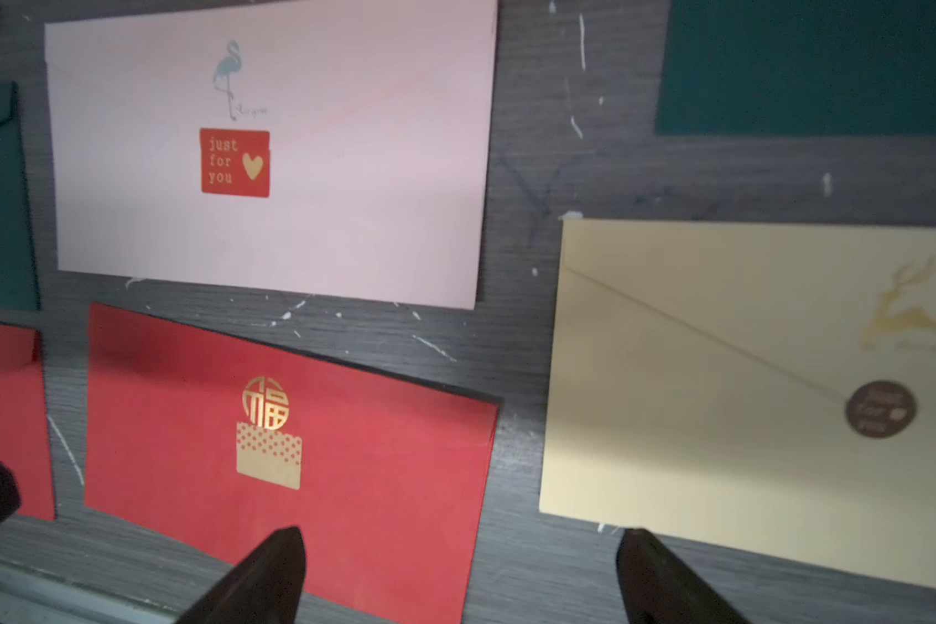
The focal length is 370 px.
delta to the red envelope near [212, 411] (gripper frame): left by 0.133 m, then down by 0.029 m, then forward by 0.089 m
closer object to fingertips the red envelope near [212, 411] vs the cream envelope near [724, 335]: the cream envelope
